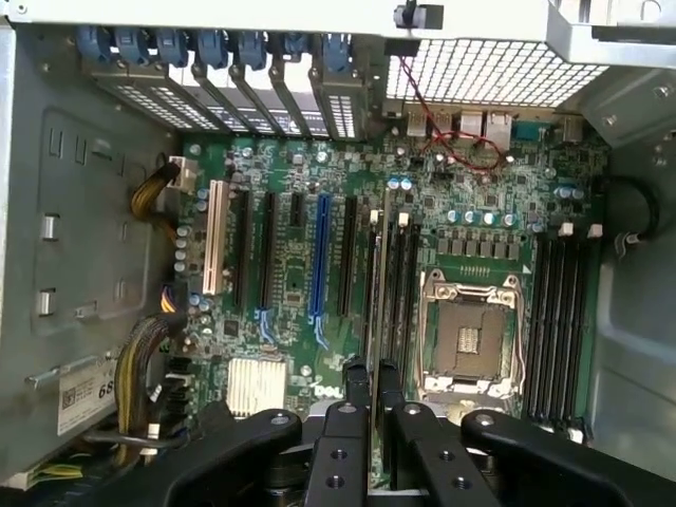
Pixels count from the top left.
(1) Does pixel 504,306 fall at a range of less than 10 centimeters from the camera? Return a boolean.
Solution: False
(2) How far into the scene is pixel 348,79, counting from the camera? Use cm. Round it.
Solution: The camera is 21 centimeters from pixel 348,79.
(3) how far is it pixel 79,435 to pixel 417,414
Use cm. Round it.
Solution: Estimated: 23 centimeters.
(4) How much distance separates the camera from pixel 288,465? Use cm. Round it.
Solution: The depth is 10 centimeters.
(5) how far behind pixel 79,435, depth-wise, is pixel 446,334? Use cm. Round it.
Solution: Pixel 446,334 is 7 centimeters farther back.
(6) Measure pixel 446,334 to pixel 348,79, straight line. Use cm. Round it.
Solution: ~20 centimeters
